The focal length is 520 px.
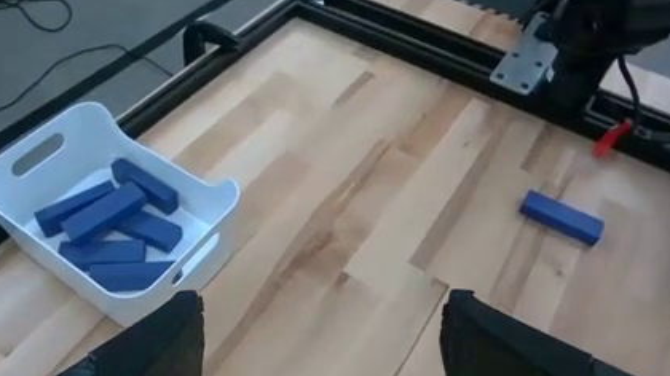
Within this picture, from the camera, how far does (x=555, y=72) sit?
624 millimetres

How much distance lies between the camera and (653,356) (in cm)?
45.4

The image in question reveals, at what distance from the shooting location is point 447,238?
0.511 m

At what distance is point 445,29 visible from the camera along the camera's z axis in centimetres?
72.5

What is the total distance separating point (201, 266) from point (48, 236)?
0.154 meters

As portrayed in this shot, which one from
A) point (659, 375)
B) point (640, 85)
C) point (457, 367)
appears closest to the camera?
point (457, 367)

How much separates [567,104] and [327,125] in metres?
0.276

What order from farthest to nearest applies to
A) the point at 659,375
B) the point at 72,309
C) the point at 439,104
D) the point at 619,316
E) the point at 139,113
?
1. the point at 439,104
2. the point at 139,113
3. the point at 619,316
4. the point at 659,375
5. the point at 72,309

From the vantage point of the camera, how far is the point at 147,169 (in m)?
0.479

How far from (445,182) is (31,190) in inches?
16.08

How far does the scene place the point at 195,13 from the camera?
7.489 feet

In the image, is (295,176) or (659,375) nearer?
(659,375)

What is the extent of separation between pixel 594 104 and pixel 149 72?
67.61 inches

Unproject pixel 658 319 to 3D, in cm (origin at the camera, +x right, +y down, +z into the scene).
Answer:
(28.2, 11.7, 47.9)

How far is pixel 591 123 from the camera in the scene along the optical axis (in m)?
0.629

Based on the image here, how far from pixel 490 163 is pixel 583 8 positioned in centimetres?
17.8

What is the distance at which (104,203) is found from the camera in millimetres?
449

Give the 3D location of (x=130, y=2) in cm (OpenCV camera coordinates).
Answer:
(-92.7, -83.8, 229.2)

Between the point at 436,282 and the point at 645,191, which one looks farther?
the point at 645,191

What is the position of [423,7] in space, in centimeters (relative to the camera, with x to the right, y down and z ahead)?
(12.4, -26.0, 78.2)

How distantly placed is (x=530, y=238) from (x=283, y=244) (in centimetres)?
24.1

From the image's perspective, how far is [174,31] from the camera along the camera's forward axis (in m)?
2.185

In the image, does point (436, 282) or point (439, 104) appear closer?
point (436, 282)
